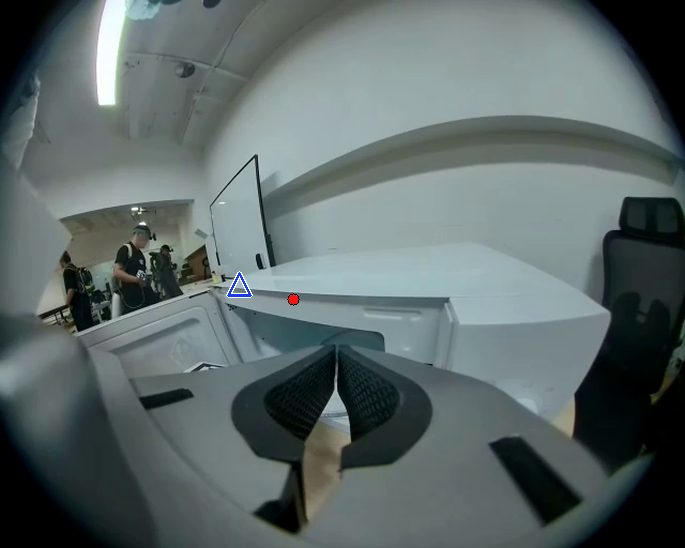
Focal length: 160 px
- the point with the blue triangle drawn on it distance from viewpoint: 22.9 cm
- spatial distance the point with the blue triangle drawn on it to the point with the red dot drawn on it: 14.1 cm
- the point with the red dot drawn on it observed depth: 15.0 cm
